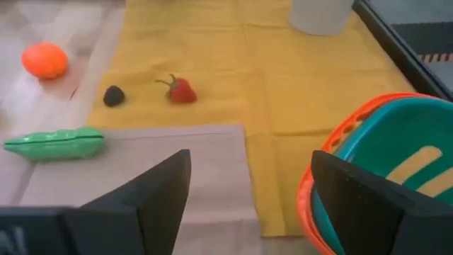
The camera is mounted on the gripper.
Question: How much jaw opening does the small dark ball seen at x=114, y=95 require (mm)?
Answer: 27 mm

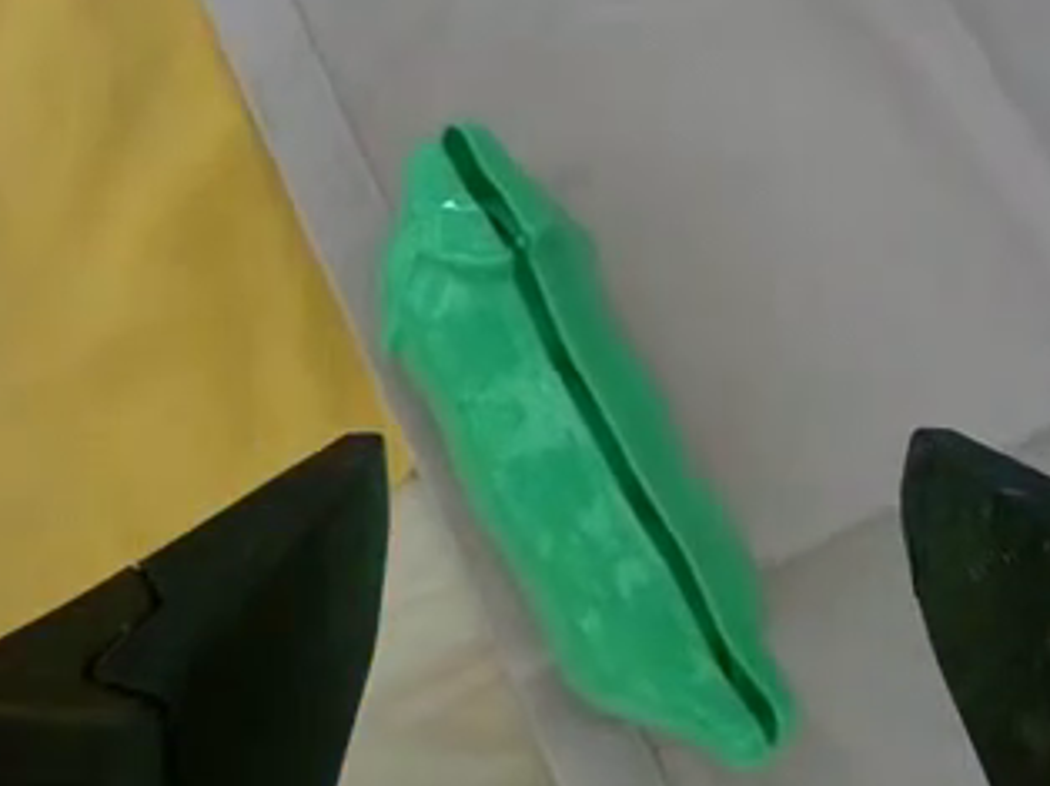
Question: How much jaw opening does the glossy green toy vegetable seen at x=616, y=540 require (mm)?
Answer: 30 mm

